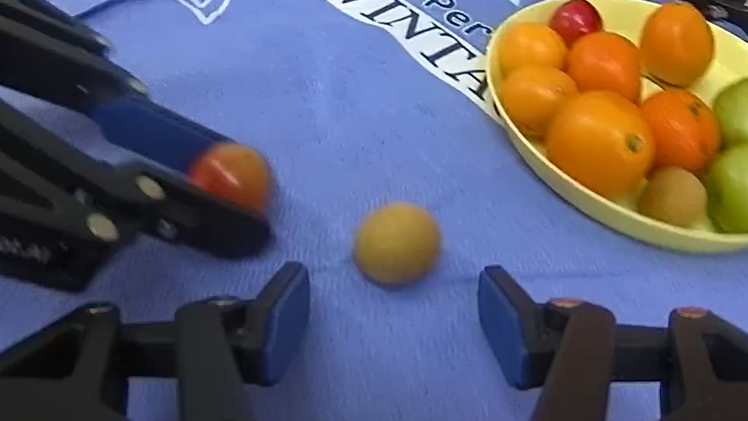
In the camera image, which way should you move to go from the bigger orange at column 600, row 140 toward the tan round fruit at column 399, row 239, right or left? left
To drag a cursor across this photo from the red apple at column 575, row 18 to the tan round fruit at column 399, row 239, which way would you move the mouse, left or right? left
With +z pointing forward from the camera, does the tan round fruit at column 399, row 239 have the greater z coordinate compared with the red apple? no
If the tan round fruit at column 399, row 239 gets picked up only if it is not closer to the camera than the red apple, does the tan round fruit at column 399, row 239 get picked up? no
